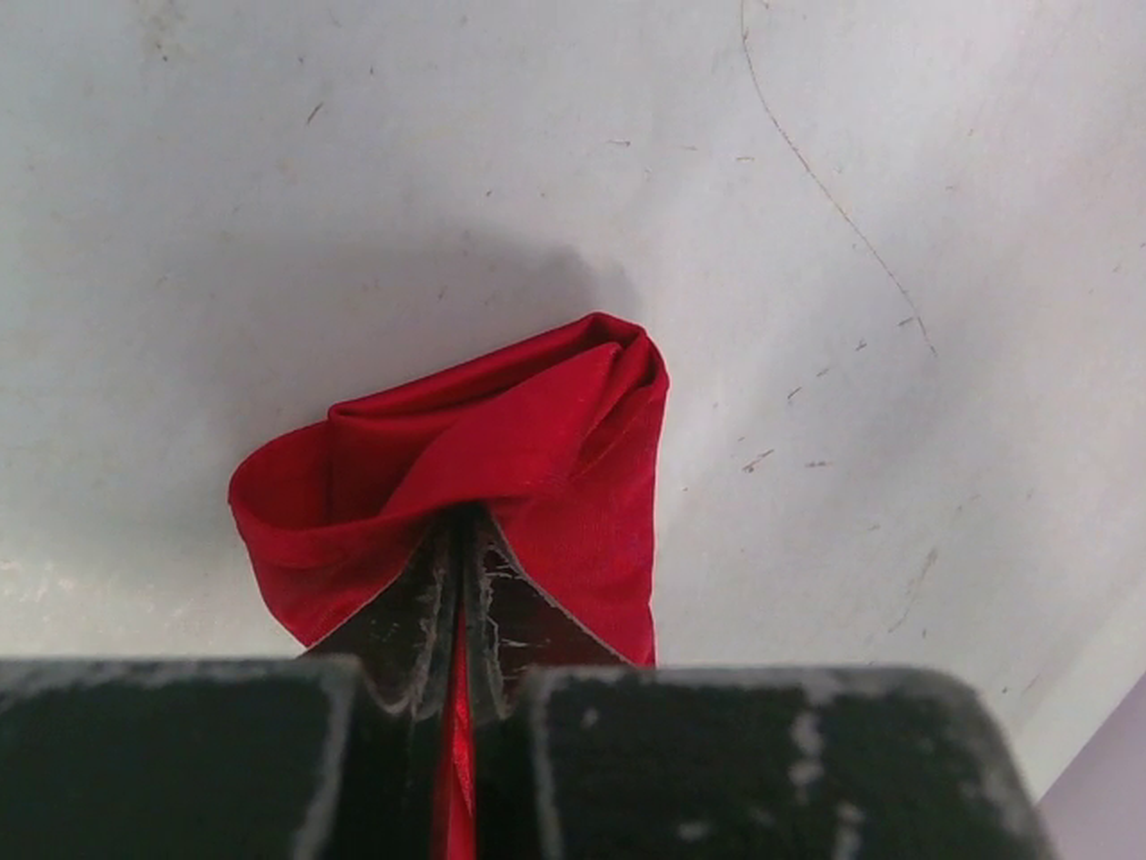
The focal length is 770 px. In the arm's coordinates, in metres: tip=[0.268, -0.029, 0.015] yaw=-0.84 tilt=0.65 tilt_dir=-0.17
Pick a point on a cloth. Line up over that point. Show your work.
Cloth: pixel (550, 448)
Spot straight below the gripper: (437, 501)
Gap right in the picture ≈ 0.016 m
Gap up in the picture ≈ 0.015 m
Picture right, in the arm's axes = (cos(yaw), sin(yaw)) = (cos(-0.84), sin(-0.84)) = (0.667, -0.745)
Picture up, in the arm's axes = (-sin(yaw), cos(yaw)) = (0.745, 0.667)
Move = gap right · picture right + gap up · picture up = 0.016 · (0.667, -0.745) + 0.015 · (0.745, 0.667) = (0.022, -0.002) m
Goal = tip + move = (0.268, -0.029) + (0.022, -0.002) = (0.290, -0.031) m
Length of the move = √(0.022² + (-0.002)²) = 0.022 m
Lined up before the move (within 0.02 m)? 0.022 ≥ 0.02, so no
